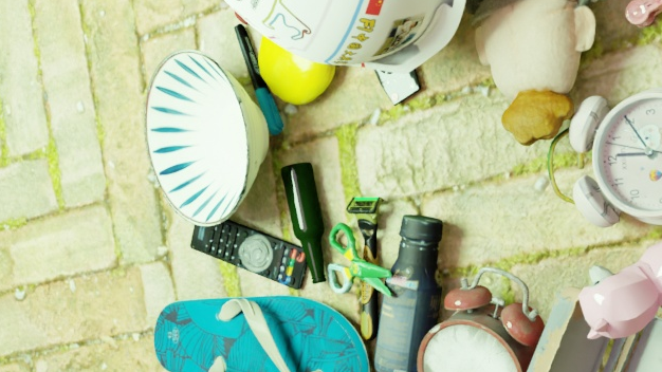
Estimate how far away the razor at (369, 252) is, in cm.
97.1
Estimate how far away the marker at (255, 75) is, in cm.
101.0
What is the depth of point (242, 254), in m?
1.028
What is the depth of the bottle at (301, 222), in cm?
99.2
